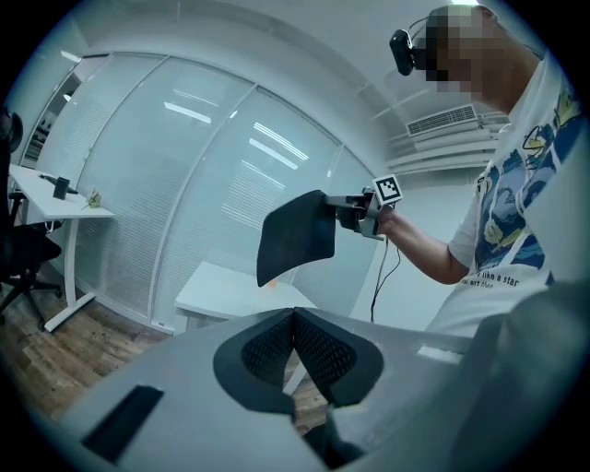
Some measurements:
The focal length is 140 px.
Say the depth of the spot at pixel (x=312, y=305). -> That's 95.8 cm.
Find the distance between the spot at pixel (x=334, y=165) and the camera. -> It's roughly 142.9 cm from the lens.
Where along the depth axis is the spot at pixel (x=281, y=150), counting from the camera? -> 116.7 cm.
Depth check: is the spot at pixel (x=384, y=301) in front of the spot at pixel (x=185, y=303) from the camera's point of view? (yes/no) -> no
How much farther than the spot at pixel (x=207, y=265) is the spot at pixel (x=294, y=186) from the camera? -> Around 33.2 cm deeper.
